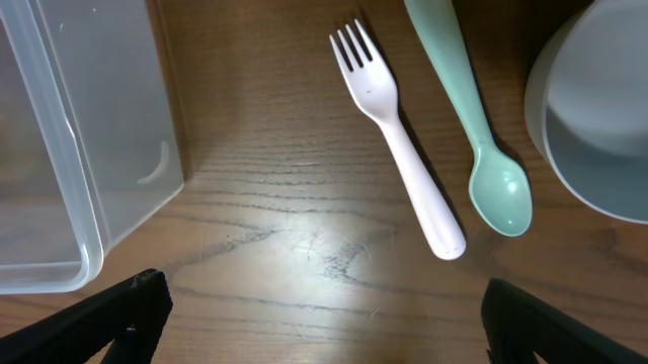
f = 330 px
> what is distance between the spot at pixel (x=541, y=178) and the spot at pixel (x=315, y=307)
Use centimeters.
17.8 cm
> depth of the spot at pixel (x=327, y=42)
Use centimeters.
19.1 cm
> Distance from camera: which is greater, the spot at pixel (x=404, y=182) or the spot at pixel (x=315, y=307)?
the spot at pixel (x=315, y=307)
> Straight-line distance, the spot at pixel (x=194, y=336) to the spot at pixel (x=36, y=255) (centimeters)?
14.6 cm
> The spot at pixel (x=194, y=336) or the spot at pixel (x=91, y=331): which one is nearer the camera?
the spot at pixel (x=91, y=331)
